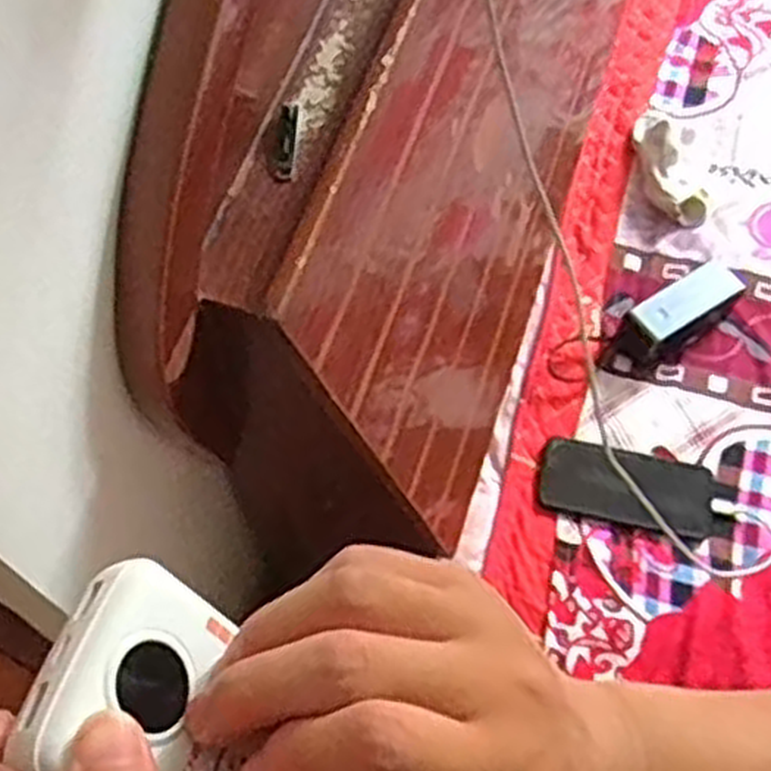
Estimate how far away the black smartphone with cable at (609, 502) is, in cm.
96.2
